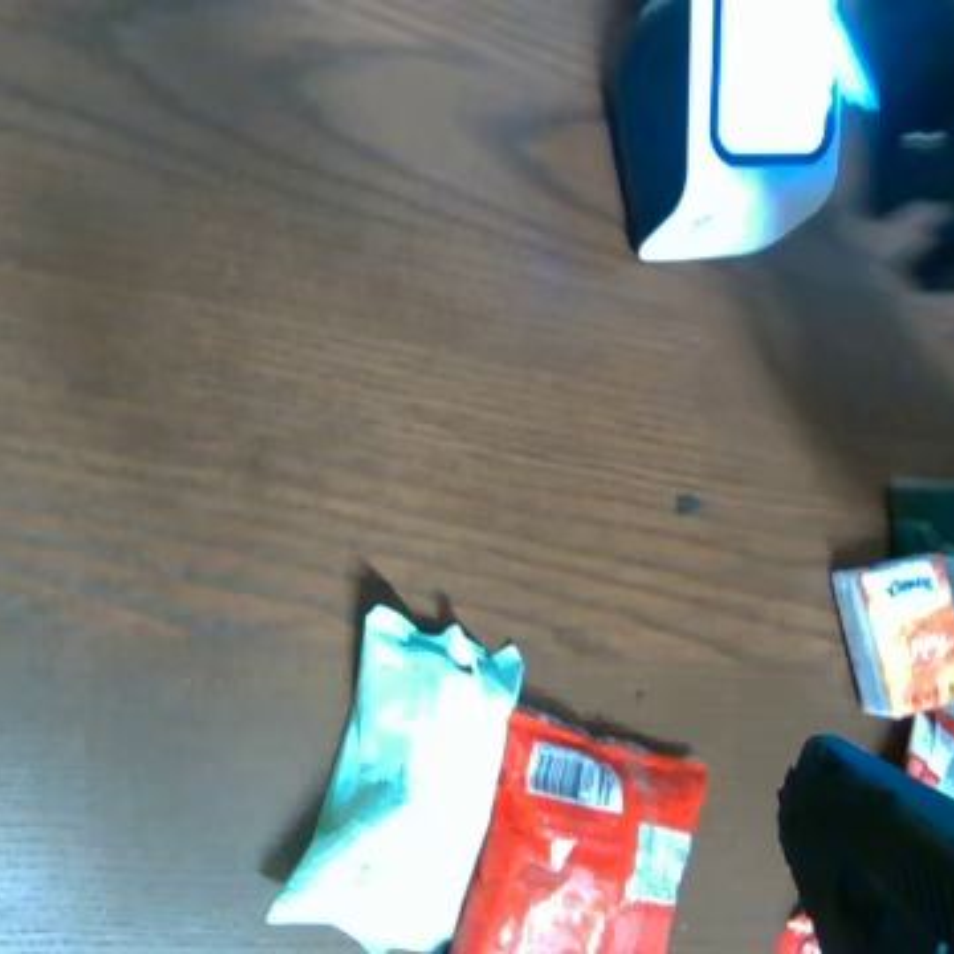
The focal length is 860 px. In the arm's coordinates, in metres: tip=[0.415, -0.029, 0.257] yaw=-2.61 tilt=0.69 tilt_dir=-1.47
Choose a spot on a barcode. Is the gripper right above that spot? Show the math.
Barcode: at (576, 777)
Going straight down, the gripper lands at: (143, 661)
Error right in the picture ≈ 0.179 m
Error up in the picture ≈ -0.048 m
Picture right, in the arm's axes = (cos(yaw), sin(yaw)) = (cos(-2.61), sin(-2.61)) = (-0.862, -0.507)
Picture up, in the arm's axes = (-sin(yaw), cos(yaw)) = (0.507, -0.862)
Move = error right * picture right + error up * picture up = 0.179 * (-0.862, -0.507) + (-0.048) * (0.507, -0.862) = (-0.179, -0.049) m
Goal = tip + move = (0.415, -0.029) + (-0.179, -0.049) = (0.236, -0.078) m
Distance to move = sqrt((-0.179)^2 + (-0.049)^2) = 0.186 m
Lined up (within 0.02 m)? 0.186 >= 0.02, so no
